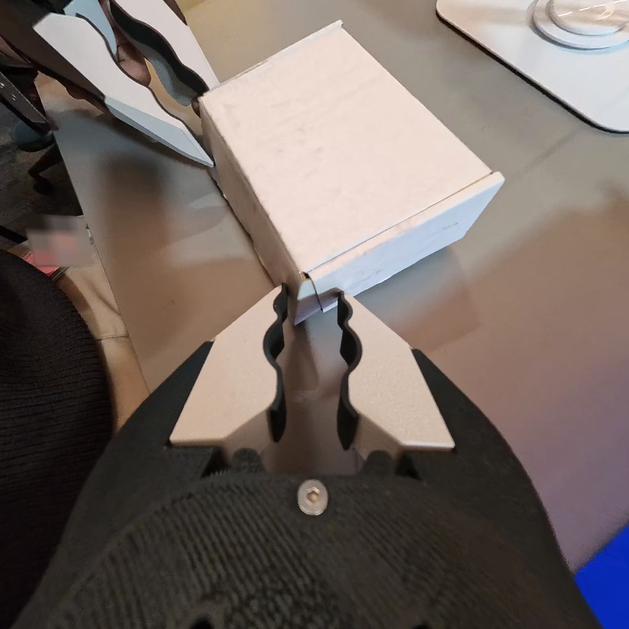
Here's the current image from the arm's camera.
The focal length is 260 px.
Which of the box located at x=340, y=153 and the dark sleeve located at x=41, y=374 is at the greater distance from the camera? The dark sleeve
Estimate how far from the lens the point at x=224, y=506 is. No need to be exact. 2 inches
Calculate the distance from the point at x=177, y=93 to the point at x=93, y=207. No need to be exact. 5 inches
